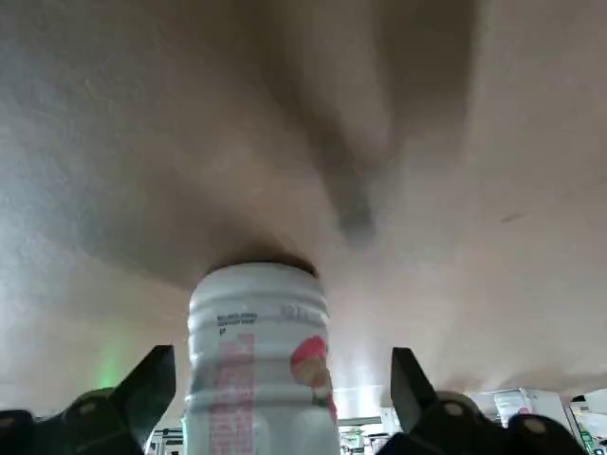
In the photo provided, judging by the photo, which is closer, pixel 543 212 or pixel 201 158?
pixel 201 158

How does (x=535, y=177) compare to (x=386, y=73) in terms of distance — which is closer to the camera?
(x=386, y=73)

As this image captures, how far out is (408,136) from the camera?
0.101 m

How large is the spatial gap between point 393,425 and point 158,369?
0.955 metres

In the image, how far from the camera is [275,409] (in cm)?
12.9

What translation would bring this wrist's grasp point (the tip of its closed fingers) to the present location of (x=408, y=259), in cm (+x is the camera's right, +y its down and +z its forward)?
(5.5, -3.9, 1.2)

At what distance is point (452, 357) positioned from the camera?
1.248ft

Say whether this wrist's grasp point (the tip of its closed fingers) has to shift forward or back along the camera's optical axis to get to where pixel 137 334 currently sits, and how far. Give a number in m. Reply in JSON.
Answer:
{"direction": "forward", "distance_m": 0.086}

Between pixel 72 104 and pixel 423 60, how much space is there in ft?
0.268

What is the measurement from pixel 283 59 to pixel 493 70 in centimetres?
4.8

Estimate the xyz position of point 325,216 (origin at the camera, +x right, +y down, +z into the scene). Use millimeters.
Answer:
(7, -6, 134)

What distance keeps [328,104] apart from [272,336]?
0.090m

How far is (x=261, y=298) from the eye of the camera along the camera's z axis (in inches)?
5.81

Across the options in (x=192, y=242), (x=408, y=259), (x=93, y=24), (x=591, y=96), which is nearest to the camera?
(x=93, y=24)

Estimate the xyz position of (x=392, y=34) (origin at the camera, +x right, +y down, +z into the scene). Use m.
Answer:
(0.018, -0.041, 0.075)

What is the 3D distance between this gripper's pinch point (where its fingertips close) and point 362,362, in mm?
238

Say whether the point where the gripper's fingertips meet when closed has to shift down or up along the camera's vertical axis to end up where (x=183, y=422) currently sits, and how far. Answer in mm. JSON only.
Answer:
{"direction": "down", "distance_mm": 23}

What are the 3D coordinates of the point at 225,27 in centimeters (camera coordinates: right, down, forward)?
(-1.6, -4.1, 7.3)

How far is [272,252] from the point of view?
0.155 meters

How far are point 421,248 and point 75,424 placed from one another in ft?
0.440

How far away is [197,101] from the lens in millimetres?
88

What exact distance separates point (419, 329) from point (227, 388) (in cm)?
18.1

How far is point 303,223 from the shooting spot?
0.449 feet

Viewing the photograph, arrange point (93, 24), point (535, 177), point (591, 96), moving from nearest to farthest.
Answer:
1. point (93, 24)
2. point (591, 96)
3. point (535, 177)

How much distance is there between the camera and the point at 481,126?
99mm

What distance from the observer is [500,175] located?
0.118m

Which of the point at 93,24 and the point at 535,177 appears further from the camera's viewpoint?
the point at 535,177
